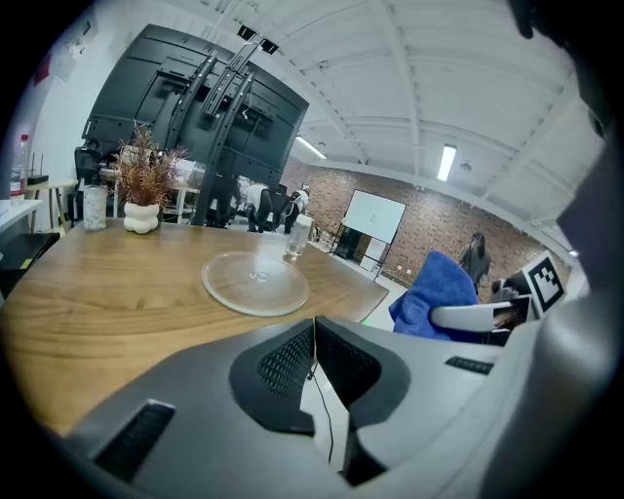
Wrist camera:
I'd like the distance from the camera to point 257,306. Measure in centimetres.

24.8 centimetres

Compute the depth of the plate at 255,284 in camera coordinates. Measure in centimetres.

30.8 centimetres

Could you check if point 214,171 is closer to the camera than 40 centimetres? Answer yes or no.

no

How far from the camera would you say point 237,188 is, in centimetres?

202.5 centimetres

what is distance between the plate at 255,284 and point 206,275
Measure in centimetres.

10.7 centimetres

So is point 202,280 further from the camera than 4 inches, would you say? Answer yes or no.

yes

